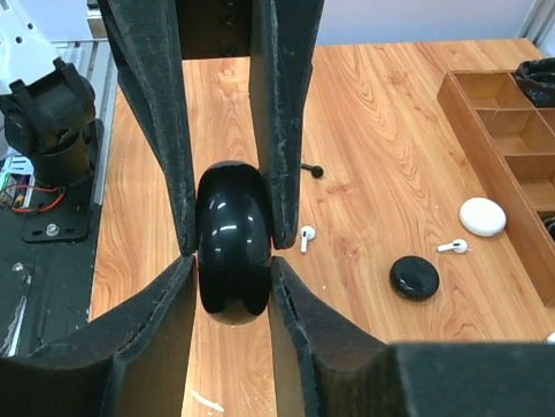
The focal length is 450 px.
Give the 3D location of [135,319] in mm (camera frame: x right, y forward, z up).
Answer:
(-29, 89, -23)

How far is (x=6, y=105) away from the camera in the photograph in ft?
1.34

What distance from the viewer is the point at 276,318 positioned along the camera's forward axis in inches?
4.32

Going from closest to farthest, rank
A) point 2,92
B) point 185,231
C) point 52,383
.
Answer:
1. point 52,383
2. point 185,231
3. point 2,92

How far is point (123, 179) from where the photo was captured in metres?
0.54

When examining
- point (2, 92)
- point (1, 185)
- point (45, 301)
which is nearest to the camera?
point (2, 92)

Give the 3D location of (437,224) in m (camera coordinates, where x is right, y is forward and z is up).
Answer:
(0.185, 0.529, -0.019)

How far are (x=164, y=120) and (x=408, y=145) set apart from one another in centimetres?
54.7

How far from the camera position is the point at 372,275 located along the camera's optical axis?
480mm

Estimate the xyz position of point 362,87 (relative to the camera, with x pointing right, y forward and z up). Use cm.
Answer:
(12.9, 69.1, 18.4)

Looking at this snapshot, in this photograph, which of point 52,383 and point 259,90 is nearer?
point 52,383

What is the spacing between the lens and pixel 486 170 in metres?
0.56

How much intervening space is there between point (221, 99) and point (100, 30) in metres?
0.50

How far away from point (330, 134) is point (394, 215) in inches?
5.96

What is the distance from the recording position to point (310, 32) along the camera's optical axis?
0.368 feet

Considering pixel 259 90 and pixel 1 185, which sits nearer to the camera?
pixel 259 90

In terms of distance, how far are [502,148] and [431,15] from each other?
12.10 inches

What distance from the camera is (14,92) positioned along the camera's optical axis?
390 mm

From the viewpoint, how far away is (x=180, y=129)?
113mm

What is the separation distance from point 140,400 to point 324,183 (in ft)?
1.62

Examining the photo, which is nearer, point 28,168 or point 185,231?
point 185,231

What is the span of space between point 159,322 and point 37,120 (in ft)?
1.28

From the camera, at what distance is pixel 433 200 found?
55.3 centimetres
